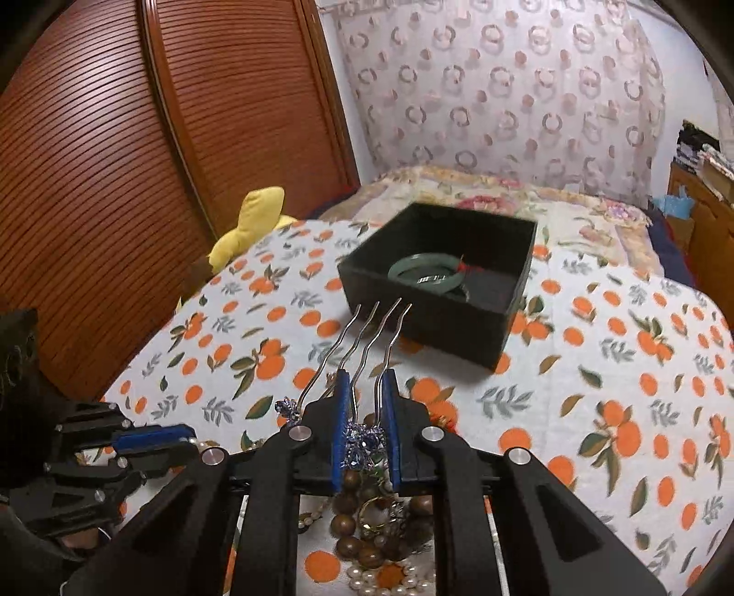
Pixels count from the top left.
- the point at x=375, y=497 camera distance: 13.1 cm.
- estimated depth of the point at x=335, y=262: 32.5 cm.
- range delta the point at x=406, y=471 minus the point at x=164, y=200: -55.4 cm.
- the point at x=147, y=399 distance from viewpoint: 22.0 cm.
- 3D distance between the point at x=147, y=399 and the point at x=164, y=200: 67.1 cm.
